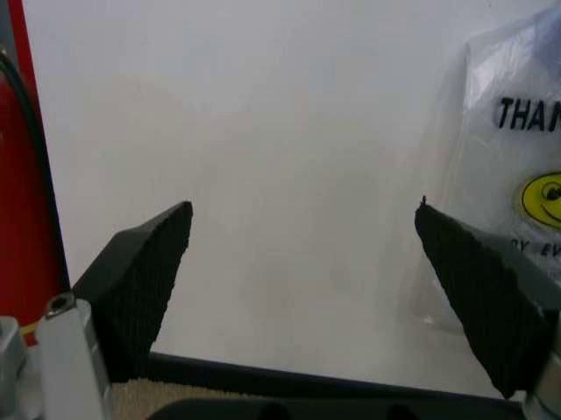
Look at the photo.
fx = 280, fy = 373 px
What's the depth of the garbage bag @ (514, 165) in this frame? About 39.8 centimeters.
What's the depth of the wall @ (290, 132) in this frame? About 43.7 centimeters.
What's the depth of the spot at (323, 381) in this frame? About 55.8 centimeters.
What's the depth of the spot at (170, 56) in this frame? About 41.6 centimeters.
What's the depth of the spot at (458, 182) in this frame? About 39.5 centimeters.
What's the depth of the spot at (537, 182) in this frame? About 39.9 centimeters.
